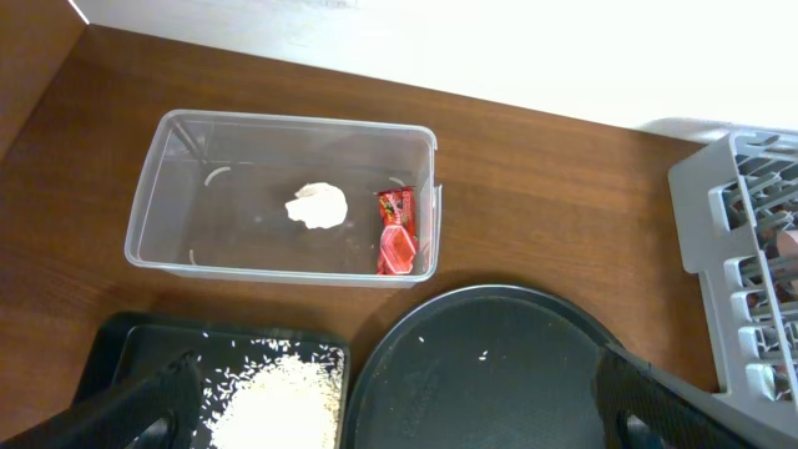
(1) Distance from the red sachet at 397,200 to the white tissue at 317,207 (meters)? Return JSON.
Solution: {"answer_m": 0.101}
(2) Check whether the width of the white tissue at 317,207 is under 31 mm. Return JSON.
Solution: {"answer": false}
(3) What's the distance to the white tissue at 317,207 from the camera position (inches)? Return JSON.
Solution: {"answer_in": 19.4}
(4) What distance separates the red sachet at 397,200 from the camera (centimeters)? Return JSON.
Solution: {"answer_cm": 51.9}
